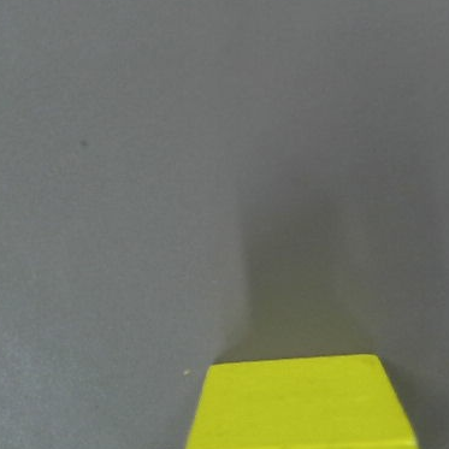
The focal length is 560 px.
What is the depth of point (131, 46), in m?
0.166
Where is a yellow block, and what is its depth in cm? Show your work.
Position in the image: (302, 405)
Edge pixels: (199, 404), (400, 404)
Apparent span = 400 - 199 = 201 px
Physical span ~ 5.1 cm
Distance from the camera = focal length * physical span / apparent span = 560 * 5.1 / 201 = 14.2 cm
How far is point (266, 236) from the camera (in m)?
0.169
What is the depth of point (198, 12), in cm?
16.5
